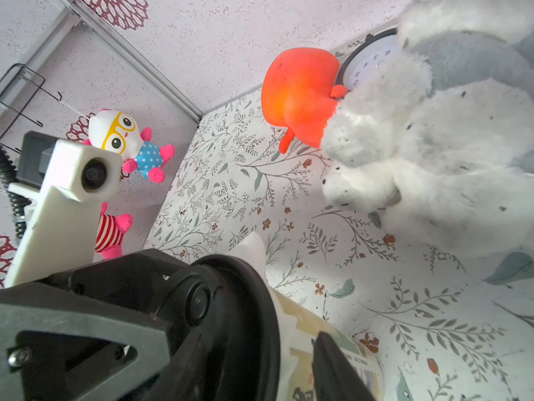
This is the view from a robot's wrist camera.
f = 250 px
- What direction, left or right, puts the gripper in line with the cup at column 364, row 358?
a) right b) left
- a)
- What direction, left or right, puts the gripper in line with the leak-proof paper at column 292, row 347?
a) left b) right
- b)
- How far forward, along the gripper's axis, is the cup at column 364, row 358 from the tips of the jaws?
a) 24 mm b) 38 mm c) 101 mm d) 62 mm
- d)
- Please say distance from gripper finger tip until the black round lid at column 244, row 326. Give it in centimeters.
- 1.1 cm
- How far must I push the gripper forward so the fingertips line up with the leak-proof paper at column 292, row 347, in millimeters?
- 8 mm
